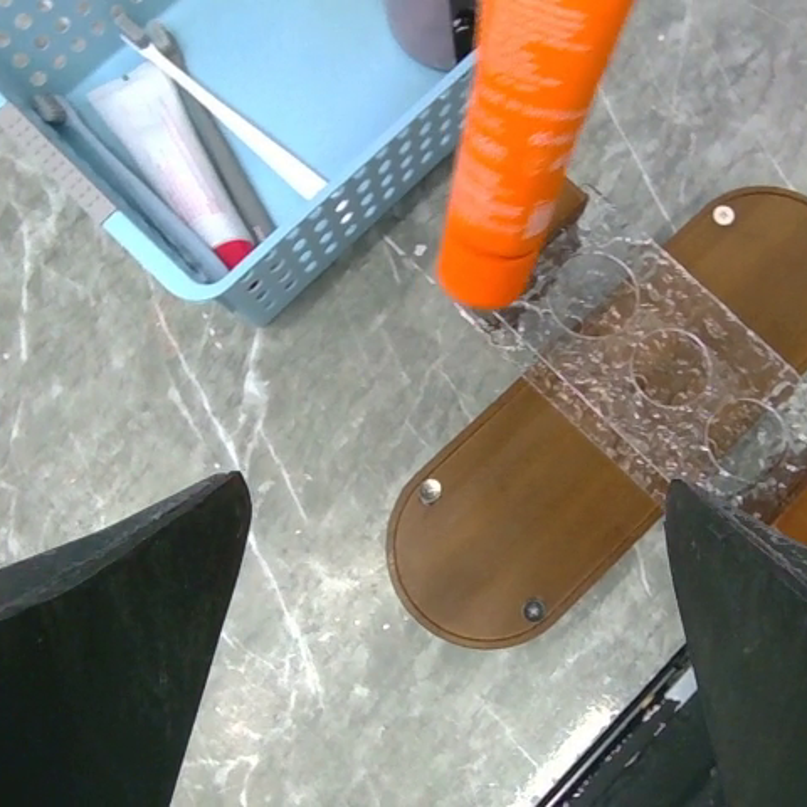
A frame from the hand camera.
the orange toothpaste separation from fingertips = 10.0 cm.
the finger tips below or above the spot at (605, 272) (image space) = Below.
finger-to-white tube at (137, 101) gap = 38.6 cm.
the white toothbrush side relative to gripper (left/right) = Left.
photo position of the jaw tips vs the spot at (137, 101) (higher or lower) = Lower.
